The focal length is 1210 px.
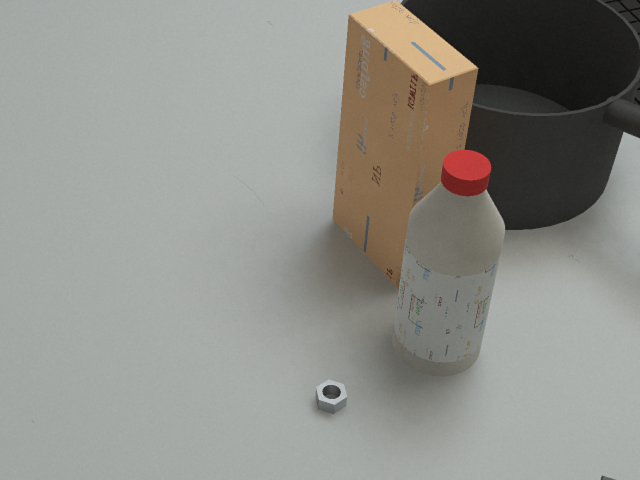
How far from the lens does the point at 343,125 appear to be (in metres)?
0.891

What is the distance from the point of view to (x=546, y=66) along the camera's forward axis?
106.9 centimetres

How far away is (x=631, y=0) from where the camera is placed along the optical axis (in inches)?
46.94

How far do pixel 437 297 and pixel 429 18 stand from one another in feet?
1.066

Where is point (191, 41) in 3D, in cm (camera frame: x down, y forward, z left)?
(-18.5, 113.1, 12.0)

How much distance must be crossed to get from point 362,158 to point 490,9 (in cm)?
24.4

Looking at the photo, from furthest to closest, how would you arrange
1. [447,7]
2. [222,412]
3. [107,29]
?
[107,29] > [447,7] > [222,412]

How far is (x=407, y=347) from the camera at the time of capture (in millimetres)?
840

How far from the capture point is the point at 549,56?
3.482 feet

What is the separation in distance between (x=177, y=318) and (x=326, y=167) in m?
0.207

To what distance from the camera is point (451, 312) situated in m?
0.801

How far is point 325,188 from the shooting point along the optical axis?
3.236ft

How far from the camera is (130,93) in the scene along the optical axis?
1.067 meters

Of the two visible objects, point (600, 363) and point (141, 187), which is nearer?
point (600, 363)

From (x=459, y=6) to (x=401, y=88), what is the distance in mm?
261

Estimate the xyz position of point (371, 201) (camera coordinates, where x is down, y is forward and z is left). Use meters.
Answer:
(-0.028, 0.894, -0.038)

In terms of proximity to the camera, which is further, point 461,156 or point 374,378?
point 374,378

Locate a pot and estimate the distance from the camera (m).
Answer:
(543, 77), 1.077 m

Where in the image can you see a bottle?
[449, 269]
